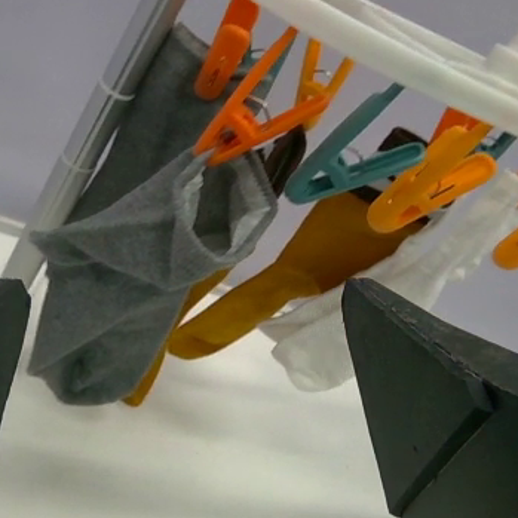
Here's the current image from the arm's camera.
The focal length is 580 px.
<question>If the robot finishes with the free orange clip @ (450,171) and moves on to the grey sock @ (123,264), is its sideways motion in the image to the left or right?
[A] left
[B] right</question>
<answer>A</answer>
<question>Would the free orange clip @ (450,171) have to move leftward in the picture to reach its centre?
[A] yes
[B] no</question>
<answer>A</answer>
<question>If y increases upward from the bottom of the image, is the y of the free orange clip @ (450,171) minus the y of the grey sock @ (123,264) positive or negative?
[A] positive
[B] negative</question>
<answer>A</answer>
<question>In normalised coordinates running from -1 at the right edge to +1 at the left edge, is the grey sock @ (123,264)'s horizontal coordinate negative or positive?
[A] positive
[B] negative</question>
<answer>A</answer>
